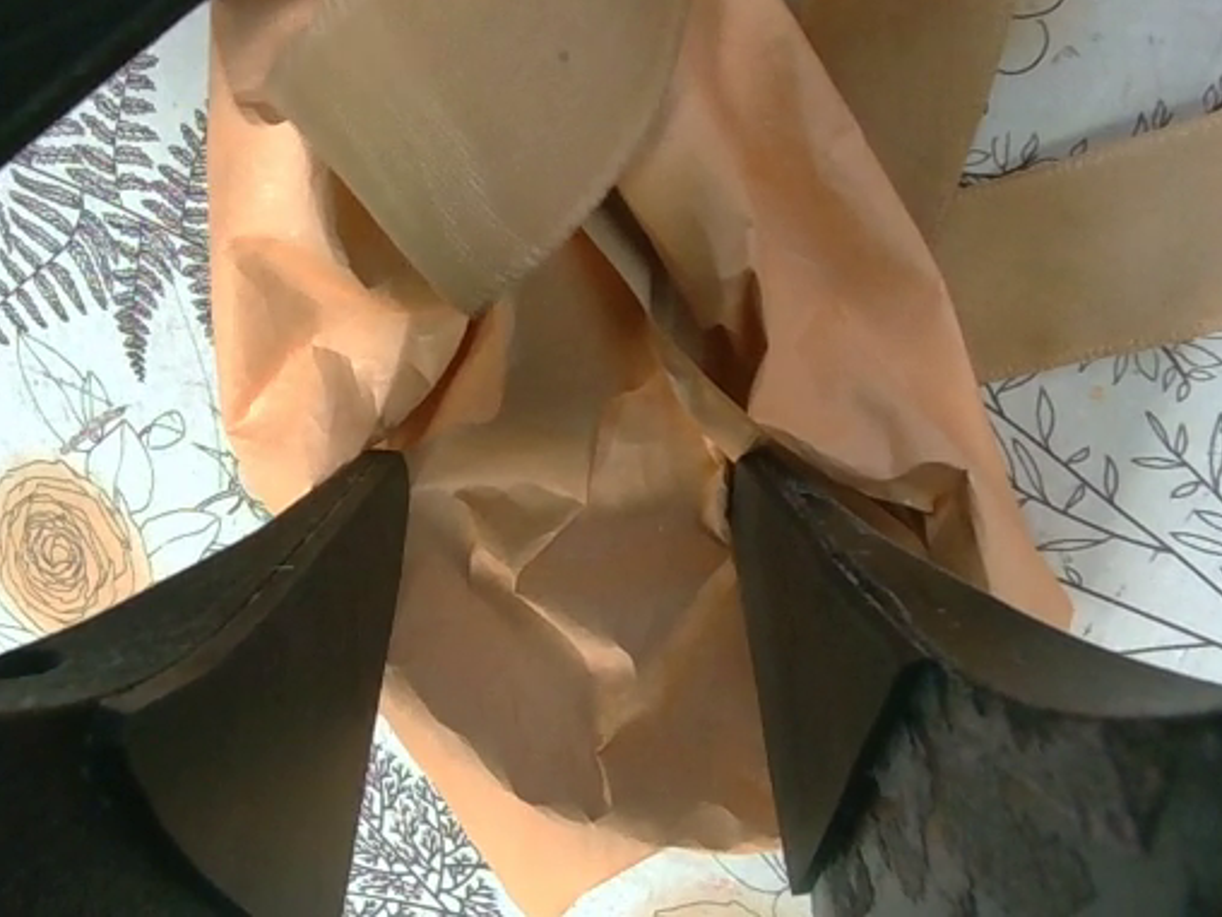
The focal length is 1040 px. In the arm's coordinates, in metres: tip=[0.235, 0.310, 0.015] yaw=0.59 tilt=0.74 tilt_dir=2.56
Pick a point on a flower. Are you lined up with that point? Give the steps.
Flower: pixel (70, 566)
Spot straight below the gripper: (567, 479)
Offset right in the image ~ -0.107 m
Offset up in the image ~ -0.033 m
Image right, in the arm's axes = (cos(yaw), sin(yaw)) = (cos(0.59), sin(0.59)) = (0.831, 0.556)
Image up, in the arm's axes = (-sin(yaw), cos(yaw)) = (-0.556, 0.831)
Move = offset right * image right + offset up * image up = -0.107 * (0.831, 0.556) + (-0.033) * (-0.556, 0.831) = (-0.071, -0.087) m
Goal = tip + move = (0.235, 0.310) + (-0.071, -0.087) = (0.164, 0.223) m
Distance to move = sqrt((-0.071)**2 + (-0.087)**2) = 0.112 m
Lined up (within 0.02 m)? 0.112 >= 0.02, so no
